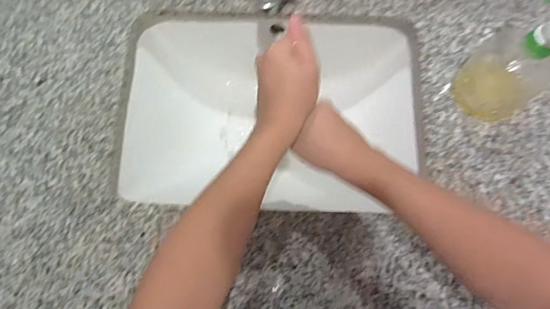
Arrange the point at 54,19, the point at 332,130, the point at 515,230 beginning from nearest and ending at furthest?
the point at 515,230
the point at 332,130
the point at 54,19

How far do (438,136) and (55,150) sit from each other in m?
0.482

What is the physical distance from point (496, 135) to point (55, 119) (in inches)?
22.18

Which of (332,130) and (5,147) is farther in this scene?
(5,147)

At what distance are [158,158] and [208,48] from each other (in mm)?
204

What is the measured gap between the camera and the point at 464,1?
0.563 m

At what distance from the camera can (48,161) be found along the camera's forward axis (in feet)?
1.665

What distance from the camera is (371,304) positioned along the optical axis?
1.506 feet

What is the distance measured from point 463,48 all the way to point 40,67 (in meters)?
0.567

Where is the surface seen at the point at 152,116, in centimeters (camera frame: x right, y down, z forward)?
(-19.4, -6.0, 64.6)

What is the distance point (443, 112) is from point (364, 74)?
0.188m

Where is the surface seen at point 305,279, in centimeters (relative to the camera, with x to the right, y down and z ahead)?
(3.6, 14.3, 46.7)

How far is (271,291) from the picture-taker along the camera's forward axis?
1.521ft

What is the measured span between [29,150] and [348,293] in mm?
429

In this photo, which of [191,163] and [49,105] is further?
[191,163]

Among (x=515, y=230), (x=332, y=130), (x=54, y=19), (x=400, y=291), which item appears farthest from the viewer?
(x=54, y=19)

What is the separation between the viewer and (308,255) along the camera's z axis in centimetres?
47.5

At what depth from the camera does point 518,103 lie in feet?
1.707

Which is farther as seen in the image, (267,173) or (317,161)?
(317,161)

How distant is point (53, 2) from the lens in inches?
22.42

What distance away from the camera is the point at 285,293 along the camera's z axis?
46.3cm

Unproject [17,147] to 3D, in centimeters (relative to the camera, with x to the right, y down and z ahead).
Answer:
(-32.5, -0.9, 51.3)

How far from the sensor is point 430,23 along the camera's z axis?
0.557 meters
